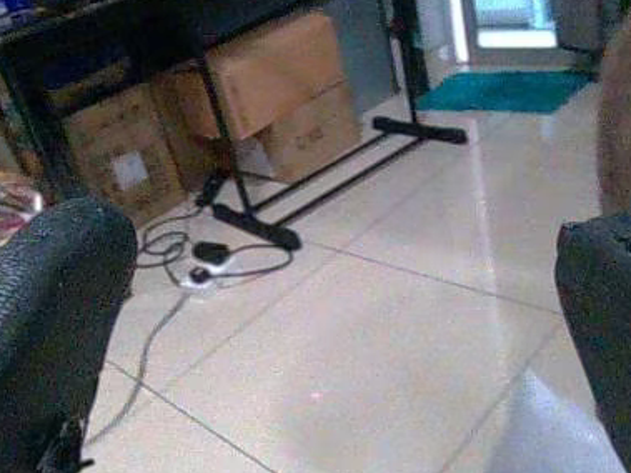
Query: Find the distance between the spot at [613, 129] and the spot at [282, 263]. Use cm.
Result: 105.5 cm
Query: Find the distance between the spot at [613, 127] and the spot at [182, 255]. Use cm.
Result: 130.8 cm
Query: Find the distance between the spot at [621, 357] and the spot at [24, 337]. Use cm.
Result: 6.8 cm
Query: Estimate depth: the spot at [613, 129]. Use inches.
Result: 26.4 in
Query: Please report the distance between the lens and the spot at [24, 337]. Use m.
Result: 0.066 m
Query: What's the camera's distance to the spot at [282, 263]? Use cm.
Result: 164.3 cm
